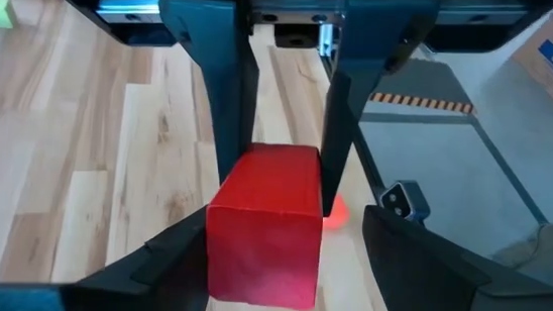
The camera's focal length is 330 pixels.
**Question:** How far left or right should I steer the arm to line up with the red block at (264, 207) in cm? Leave out the unit. Count right as positive.
**Answer:** -1.1

**Question:** In the image seen by the wrist camera, must the arm shift upward or downward to aim at the red block at (264, 207)?
**Answer:** up

